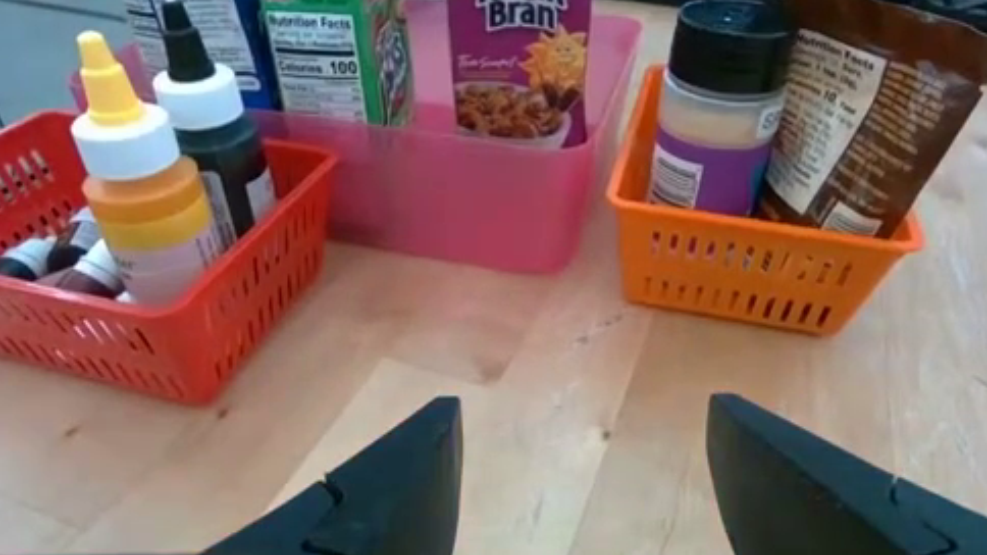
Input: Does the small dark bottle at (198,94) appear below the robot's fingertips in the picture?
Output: No.
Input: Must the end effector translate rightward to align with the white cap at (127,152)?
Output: No
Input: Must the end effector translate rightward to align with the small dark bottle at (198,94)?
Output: No
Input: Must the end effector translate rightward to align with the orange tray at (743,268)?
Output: Yes
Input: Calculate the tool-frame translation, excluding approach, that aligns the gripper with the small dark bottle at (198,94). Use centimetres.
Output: Move 12.2cm left and 4.5cm up.
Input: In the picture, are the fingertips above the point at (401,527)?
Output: Yes.
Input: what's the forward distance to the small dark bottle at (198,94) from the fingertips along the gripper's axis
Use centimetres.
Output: The small dark bottle at (198,94): 14.1cm.
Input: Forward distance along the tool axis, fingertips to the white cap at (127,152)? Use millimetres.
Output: 108mm forward.
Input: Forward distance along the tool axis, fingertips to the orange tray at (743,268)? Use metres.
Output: Estimated 0.153m.
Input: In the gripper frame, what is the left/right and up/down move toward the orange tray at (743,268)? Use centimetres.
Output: You'd move 7.8cm right and 2.1cm down.
